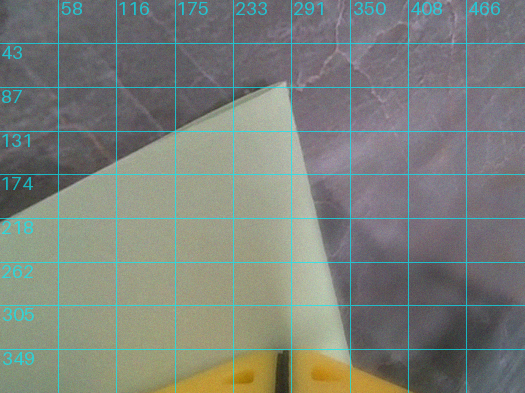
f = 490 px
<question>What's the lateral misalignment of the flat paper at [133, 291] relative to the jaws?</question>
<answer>Left by 0.020 m</answer>
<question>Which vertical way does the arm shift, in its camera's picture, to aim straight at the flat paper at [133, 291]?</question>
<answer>Up</answer>
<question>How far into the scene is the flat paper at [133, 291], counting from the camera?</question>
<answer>0.067 m</answer>
